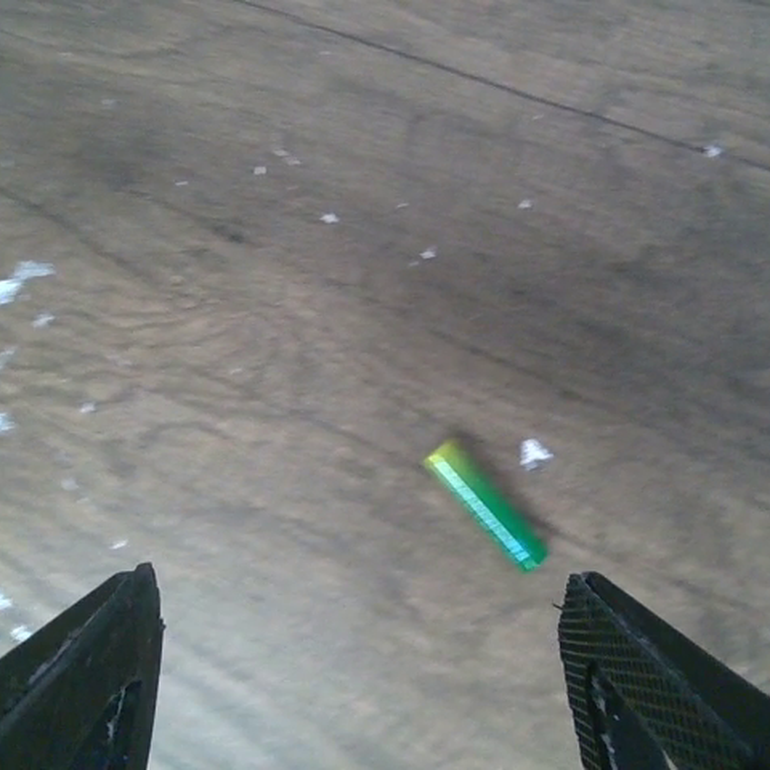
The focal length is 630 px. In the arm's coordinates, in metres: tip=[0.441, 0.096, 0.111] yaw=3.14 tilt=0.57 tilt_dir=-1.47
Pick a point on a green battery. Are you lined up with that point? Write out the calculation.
Green battery: at (449, 464)
Where the gripper would land: (399, 539)
Offset right in the picture ≈ 0.015 m
Offset up in the picture ≈ 0.023 m
Picture right, in the arm's axes = (cos(yaw), sin(yaw)) = (cos(3.14), sin(3.14)) = (-1.000, 0.002)
Picture up, in the arm's axes = (-sin(yaw), cos(yaw)) = (-0.002, -1.000)
Move = offset right × picture right + offset up × picture up = 0.015 × (-1.000, 0.002) + 0.023 × (-0.002, -1.000) = (-0.015, -0.023) m
New position = tip + move = (0.441, 0.096) + (-0.015, -0.023) = (0.426, 0.073) m
Distance to move = √((-0.015)² + (-0.023)²) = 0.027 m
Lined up (within 0.02 m)? 0.027 ≥ 0.02, so no
